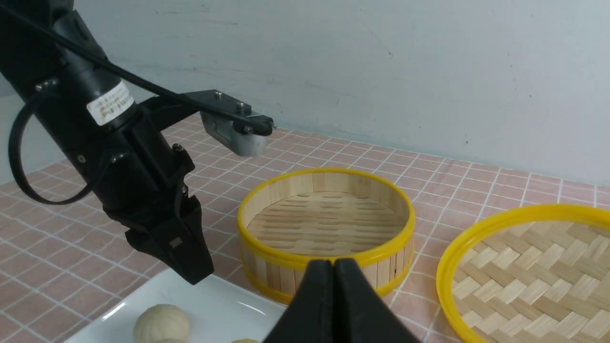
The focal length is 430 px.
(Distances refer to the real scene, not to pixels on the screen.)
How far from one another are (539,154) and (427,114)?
19.8 centimetres

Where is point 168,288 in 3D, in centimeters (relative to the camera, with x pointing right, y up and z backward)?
(-16.7, -12.6, -49.7)

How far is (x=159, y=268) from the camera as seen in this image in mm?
565

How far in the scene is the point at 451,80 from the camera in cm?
73.8

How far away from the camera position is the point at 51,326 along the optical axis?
0.485 meters

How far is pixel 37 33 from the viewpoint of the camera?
233 mm

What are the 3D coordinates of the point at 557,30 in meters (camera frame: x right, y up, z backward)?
(0.352, 0.216, -0.629)

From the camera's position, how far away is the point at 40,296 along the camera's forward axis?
1.740 feet

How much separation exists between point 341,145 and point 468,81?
28.0cm

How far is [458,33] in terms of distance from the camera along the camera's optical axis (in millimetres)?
700

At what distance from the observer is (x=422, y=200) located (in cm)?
68.6

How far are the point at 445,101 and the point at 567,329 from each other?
446mm

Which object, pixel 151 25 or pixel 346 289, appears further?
pixel 151 25

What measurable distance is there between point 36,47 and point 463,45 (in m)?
0.627

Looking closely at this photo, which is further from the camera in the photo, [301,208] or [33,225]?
[33,225]

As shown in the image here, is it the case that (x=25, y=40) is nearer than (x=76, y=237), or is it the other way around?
(x=25, y=40)

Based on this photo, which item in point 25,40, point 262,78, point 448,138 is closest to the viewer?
point 25,40

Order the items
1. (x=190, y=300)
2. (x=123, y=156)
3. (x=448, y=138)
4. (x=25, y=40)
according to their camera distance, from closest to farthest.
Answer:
(x=25, y=40) < (x=123, y=156) < (x=190, y=300) < (x=448, y=138)

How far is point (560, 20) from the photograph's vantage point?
62.2cm

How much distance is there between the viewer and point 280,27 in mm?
856

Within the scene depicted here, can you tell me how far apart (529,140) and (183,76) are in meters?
0.776

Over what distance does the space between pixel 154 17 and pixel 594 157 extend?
37.50 inches

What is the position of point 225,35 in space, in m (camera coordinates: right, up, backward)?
(-0.192, 0.311, -0.935)
